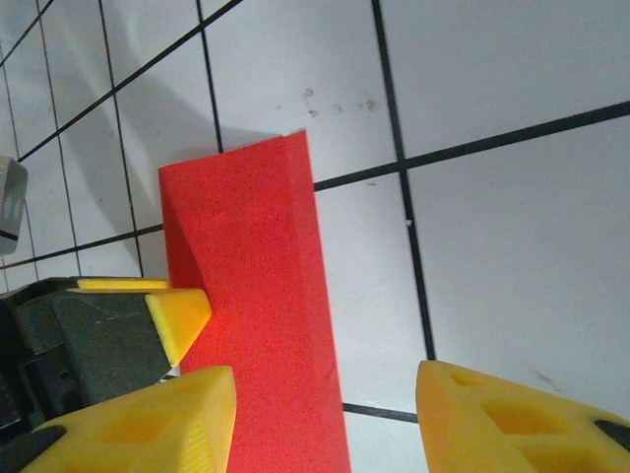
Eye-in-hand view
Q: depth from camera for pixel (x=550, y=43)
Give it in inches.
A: 4.6 in
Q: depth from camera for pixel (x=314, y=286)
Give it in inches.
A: 7.0 in
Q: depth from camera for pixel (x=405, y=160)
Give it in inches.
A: 5.8 in
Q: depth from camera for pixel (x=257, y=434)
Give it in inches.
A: 8.1 in
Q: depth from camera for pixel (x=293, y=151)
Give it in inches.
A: 7.0 in
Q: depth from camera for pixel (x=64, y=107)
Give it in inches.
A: 12.4 in
